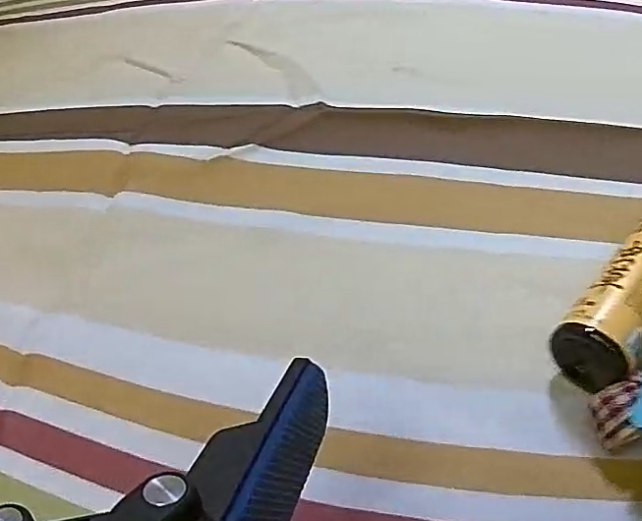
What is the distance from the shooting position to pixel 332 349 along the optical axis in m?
0.173

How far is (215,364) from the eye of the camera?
0.176 m

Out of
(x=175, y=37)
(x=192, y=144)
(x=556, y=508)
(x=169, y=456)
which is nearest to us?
(x=556, y=508)

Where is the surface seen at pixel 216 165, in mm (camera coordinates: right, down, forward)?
(-43, -37, 238)

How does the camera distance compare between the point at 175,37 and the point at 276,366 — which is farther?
the point at 175,37

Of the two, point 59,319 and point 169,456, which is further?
point 59,319

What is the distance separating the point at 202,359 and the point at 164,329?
0.019 meters

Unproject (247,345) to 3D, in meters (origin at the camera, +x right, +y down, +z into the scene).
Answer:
(-0.023, 0.025, 0.179)

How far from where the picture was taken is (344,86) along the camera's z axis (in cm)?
26.3

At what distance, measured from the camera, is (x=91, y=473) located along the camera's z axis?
158mm

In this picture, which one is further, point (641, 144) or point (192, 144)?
point (192, 144)

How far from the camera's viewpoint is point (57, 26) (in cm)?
38.3

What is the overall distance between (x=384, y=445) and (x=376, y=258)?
2.53 inches

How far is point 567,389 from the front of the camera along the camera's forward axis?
0.150 metres

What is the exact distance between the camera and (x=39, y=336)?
0.194 metres

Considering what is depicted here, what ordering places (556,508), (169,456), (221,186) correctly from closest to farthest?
(556,508), (169,456), (221,186)

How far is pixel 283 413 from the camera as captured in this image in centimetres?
10.4

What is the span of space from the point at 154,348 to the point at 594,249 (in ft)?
0.472

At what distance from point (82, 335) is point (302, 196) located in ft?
0.305

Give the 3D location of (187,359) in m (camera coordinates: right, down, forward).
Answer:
(-0.042, 0.030, 0.179)

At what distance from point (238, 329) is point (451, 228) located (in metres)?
0.077

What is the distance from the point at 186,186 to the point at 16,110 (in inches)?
6.03

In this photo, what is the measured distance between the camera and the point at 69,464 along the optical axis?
16.1 cm
